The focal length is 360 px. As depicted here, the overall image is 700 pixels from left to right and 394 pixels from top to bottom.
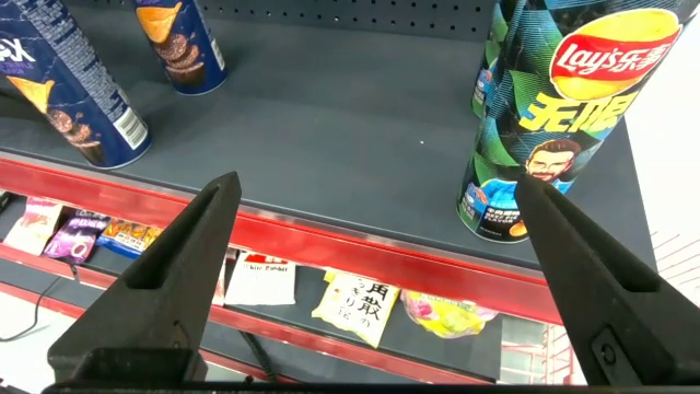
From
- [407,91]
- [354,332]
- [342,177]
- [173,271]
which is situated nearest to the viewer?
[173,271]

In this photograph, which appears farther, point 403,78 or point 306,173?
point 403,78

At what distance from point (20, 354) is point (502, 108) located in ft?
5.278

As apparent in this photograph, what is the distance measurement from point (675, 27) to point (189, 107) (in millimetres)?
393

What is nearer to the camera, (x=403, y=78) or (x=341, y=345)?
(x=403, y=78)

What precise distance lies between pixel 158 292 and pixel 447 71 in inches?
15.61

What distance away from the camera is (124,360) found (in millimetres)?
62

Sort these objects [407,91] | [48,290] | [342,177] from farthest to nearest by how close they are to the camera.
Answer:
[48,290] → [407,91] → [342,177]

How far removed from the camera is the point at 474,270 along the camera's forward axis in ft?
0.873

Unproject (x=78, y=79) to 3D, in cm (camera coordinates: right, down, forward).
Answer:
(-20.2, -9.0, 26.9)

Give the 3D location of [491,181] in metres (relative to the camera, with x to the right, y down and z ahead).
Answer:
(0.092, -0.011, 0.227)

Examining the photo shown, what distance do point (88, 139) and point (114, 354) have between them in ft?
1.024

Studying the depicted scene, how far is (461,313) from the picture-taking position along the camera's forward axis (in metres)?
0.555

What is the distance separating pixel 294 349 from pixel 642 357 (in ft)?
3.397

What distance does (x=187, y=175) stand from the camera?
1.080ft

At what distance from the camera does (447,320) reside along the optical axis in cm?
57.6

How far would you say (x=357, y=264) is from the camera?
293mm

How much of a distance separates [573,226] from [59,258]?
96.0 centimetres

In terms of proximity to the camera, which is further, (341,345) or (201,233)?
(341,345)

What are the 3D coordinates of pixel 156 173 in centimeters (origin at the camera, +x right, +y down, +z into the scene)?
(-17.7, -2.3, 33.4)

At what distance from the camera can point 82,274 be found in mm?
772

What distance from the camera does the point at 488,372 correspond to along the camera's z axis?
0.590 meters

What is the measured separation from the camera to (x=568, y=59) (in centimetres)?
15.0
